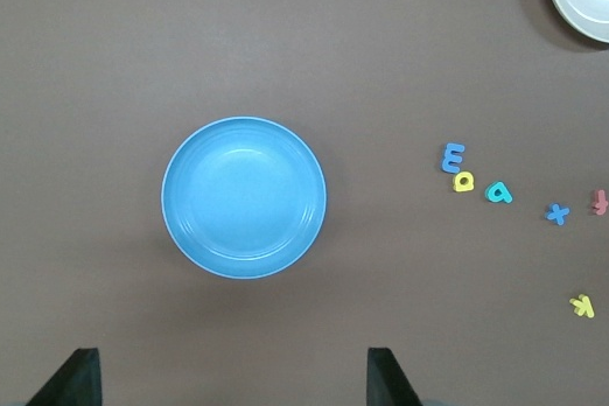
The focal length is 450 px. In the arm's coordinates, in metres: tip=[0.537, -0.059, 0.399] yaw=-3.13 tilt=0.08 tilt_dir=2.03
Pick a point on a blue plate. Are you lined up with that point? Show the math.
Blue plate: pixel (243, 188)
Where the gripper would land: (244, 186)
Error right in the image ≈ -0.001 m
Error up in the image ≈ -0.003 m
Image right, in the arm's axes = (cos(yaw), sin(yaw)) = (cos(-3.13), sin(-3.13)) = (-1.000, -0.012)
Image up, in the arm's axes = (-sin(yaw), cos(yaw)) = (0.012, -1.000)
Move = error right × image right + error up × image up = -0.001 × (-1.000, -0.012) + (-0.003) × (0.012, -1.000) = (0.001, 0.003) m
Target = tip + move = (0.537, -0.059) + (0.001, 0.003) = (0.538, -0.056) m
Length of the move = √(0.001² + 0.003²) = 0.003 m
Lined up (within 0.02 m)? 0.003 < 0.02, so yes
